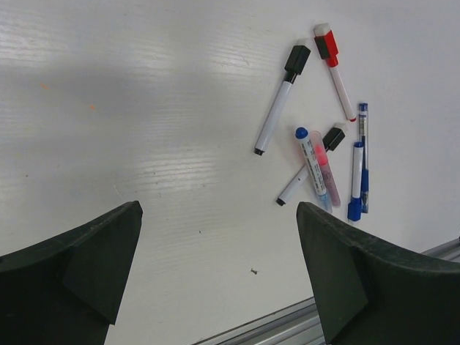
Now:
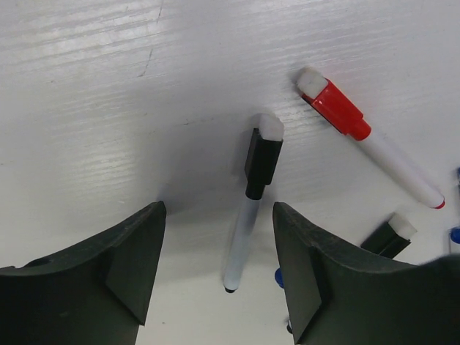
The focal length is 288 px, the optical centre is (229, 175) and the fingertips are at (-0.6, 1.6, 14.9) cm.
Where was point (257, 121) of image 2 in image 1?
[296, 42]
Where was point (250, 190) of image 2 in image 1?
[289, 75]
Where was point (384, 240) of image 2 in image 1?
[333, 135]
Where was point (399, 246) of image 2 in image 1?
[341, 137]
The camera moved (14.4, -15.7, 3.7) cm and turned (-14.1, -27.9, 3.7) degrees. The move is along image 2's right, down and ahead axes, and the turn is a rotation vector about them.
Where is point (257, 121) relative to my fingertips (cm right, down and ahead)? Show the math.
Match in image 1: (296, 42)
Lens distortion: small
With the camera's turn undone = (296, 42) rotated by (14.1, 27.9, -3.7) degrees = (499, -137)
Shift in y = -137 - 121 = -258 px
Pixels from centre = -137 - 175 = -312 px
Depth = (focal length * move down - pixels from centre * move ahead) / shift = (288 * (-15.7) - (-312) * 3.7) / (-258) = (-4521.6 - (-1154.4)) / (-258) = -3367.2 / (-258) = 13.1 cm
Right of the camera = (x - centre x) * depth / focal length = (257 - 229) * 13.1 / 288 = 1.3 cm
Down from the camera = (y - centre y) * depth / focal length = (121 - 175) * 13.1 / 288 = -2.5 cm
Offset = (right, down, depth) - fingertips = (1.3, -2.5, 13.1) - (-0.6, 1.6, 14.9) = (1.9, -4.1, -1.8) cm
Between the fingers? no
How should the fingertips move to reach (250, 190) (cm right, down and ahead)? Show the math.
Match in image 1: (289, 75)
Lens distortion: small
With the camera's turn undone = (289, 75) rotated by (14.1, 27.9, -3.7) degrees = (482, -73)
Shift in y = -73 - 190 = -263 px
Pixels from centre = -73 - 175 = -248 px
Depth = (focal length * move down - pixels from centre * move ahead) / shift = (288 * (-15.7) - (-248) * 3.7) / (-263) = (-4521.6 - (-917.6)) / (-263) = -3604 / (-263) = 13.7 cm
Right of the camera = (x - centre x) * depth / focal length = (250 - 229) * 13.7 / 288 = 1.0 cm
Down from the camera = (y - centre y) * depth / focal length = (190 - 175) * 13.7 / 288 = 0.7 cm
Offset = (right, down, depth) - fingertips = (1.0, 0.7, 13.7) - (-0.6, 1.6, 14.9) = (1.6, -0.9, -1.2) cm
Between the fingers? maybe
